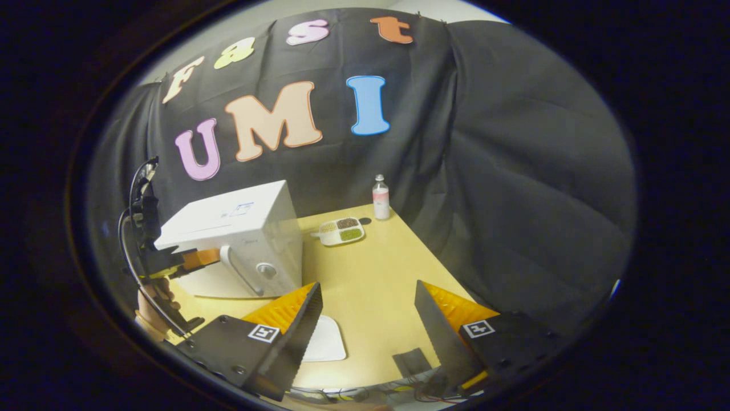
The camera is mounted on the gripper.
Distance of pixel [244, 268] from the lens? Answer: 12.2 inches
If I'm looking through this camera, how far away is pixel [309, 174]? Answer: 27.6 inches
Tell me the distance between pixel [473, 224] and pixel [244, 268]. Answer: 34.7 inches
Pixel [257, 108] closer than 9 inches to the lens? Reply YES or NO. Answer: NO
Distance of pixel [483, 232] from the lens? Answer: 27.4 inches
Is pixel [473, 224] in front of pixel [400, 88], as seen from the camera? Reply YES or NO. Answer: NO
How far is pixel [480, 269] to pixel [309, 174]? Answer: 37.3 inches
